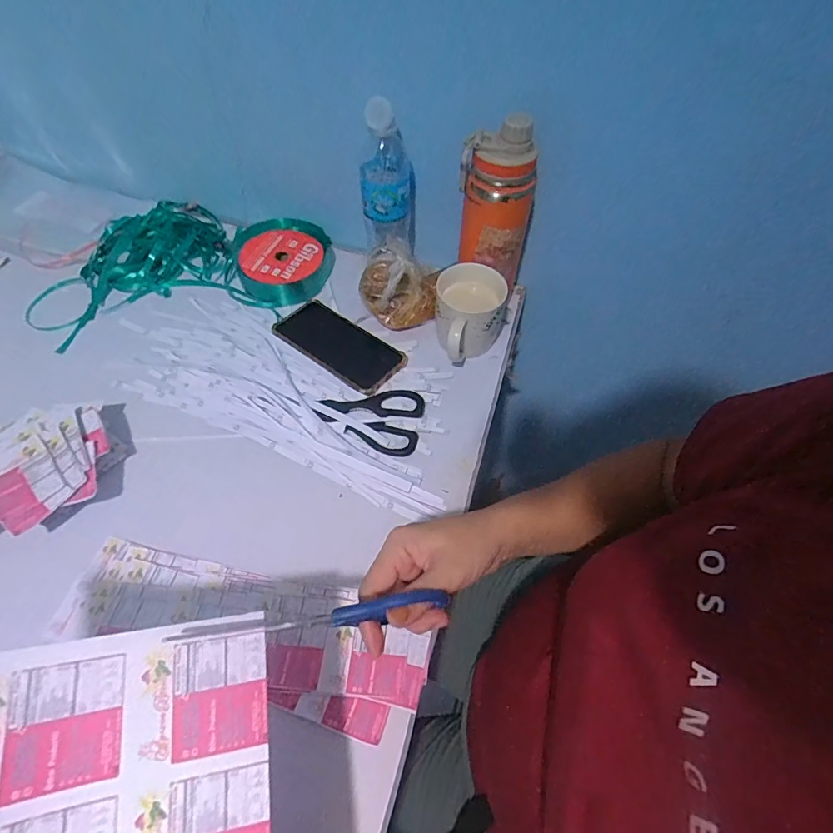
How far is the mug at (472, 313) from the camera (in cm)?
57.4
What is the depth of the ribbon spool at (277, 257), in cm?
66.2
